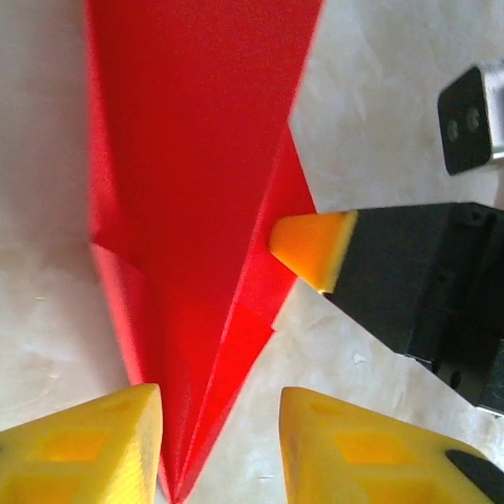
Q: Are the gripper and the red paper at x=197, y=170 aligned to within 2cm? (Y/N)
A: N
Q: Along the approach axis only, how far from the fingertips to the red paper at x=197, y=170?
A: around 56mm
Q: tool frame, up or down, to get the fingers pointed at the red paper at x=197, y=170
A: up
